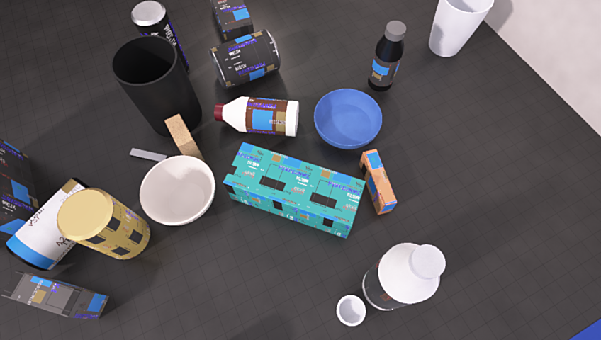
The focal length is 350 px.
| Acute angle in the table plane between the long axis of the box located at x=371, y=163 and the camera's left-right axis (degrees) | 76 |
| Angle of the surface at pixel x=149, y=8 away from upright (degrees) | 90 |
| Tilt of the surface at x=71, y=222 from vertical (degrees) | 90 |
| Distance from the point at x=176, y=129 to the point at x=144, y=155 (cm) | 9.7 |
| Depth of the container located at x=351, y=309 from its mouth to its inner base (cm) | 1.6 |
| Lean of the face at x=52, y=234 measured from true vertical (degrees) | 50 |
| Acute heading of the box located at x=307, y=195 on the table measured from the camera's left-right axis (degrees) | 20 |
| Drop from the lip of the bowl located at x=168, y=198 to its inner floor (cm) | 4.5 |
